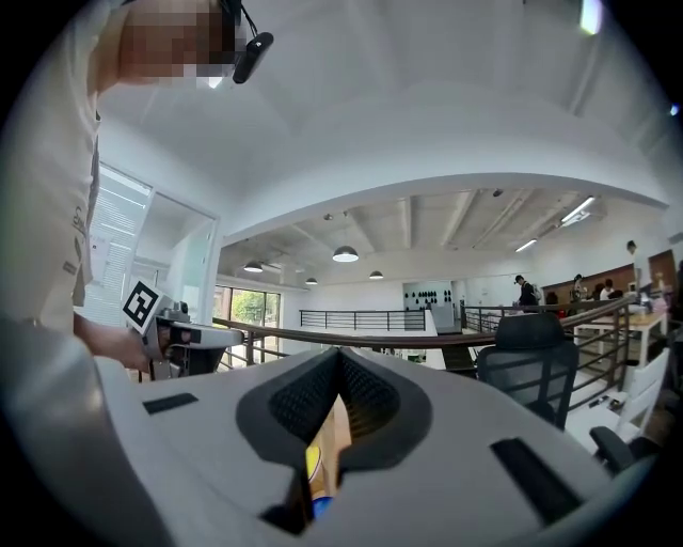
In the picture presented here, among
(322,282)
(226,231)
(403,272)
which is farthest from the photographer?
(322,282)

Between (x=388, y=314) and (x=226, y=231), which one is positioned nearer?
(x=226, y=231)

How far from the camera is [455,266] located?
19.585 feet

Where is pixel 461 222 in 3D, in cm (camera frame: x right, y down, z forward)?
(366.3, -145.7, 417.5)

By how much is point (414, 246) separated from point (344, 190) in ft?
19.734

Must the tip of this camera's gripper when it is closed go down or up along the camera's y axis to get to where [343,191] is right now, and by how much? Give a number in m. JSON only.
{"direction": "up", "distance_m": 0.748}

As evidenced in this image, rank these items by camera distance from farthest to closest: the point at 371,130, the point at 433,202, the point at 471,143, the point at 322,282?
the point at 322,282 → the point at 433,202 → the point at 371,130 → the point at 471,143

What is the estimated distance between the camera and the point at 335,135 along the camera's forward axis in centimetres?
155.1

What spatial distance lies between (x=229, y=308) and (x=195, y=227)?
568.1cm

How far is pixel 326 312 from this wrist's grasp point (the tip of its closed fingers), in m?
7.699

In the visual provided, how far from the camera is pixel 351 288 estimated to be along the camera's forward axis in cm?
751.7

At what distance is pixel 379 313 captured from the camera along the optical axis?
6.911 m

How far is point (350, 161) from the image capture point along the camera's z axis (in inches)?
54.70

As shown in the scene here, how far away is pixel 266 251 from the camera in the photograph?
594.8 cm

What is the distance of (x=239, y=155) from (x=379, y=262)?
6336 millimetres

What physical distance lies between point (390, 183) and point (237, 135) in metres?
2.135

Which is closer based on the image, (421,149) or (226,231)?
(421,149)

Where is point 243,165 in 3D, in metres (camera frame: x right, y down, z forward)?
(-1.513, -1.616, 1.984)

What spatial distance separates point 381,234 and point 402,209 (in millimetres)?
1503

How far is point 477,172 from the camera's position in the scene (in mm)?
901

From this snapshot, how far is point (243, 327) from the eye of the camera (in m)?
1.601

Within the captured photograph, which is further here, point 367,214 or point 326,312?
point 326,312

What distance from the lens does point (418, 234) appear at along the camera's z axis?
18.210 ft

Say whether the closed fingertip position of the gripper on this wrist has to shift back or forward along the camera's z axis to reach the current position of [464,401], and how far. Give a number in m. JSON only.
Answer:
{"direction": "back", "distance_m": 0.064}

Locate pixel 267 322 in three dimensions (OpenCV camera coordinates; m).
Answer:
(-3.690, 2.558, 7.290)

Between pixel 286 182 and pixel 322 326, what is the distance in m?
6.833

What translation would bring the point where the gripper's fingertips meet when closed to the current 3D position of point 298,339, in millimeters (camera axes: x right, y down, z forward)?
(-375, 546, 1197)
